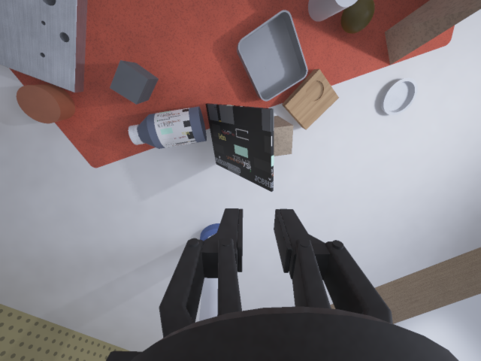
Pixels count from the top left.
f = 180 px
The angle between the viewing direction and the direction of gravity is 30°.
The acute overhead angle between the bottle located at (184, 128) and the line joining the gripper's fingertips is 7°.
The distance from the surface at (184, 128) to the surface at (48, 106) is 19 centimetres.
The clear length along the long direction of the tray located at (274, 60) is 9 centimetres.
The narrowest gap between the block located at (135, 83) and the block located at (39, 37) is 6 centimetres.
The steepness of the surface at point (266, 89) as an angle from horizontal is 0°.
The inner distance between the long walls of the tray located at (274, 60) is 8 centimetres.
